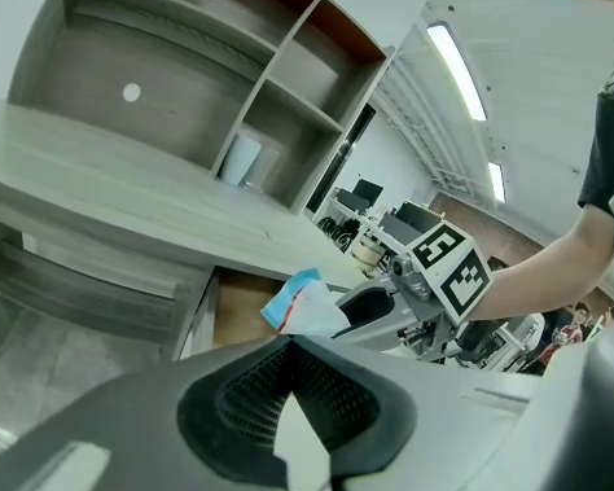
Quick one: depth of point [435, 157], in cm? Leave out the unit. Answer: 403.6
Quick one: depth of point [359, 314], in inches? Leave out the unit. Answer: 10.2
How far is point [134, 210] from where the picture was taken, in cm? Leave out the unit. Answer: 15.8
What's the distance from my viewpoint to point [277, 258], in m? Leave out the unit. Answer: 0.258
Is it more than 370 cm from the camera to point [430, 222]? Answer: nope
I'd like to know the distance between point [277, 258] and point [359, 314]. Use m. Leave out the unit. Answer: 0.136
